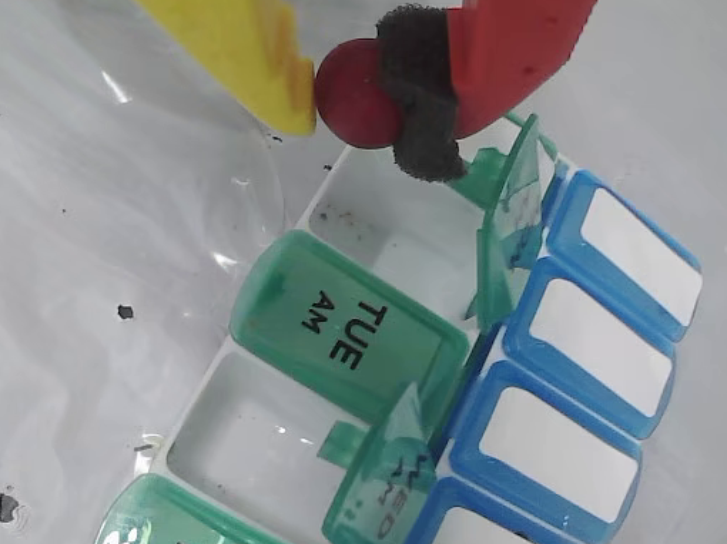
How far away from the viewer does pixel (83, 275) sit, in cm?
16.3 cm
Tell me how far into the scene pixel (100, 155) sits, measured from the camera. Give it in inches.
6.7 in
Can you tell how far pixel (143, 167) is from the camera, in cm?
17.2 cm
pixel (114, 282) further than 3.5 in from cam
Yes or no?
yes
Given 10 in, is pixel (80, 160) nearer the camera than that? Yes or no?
yes
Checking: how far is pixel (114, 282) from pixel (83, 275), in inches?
0.6 in
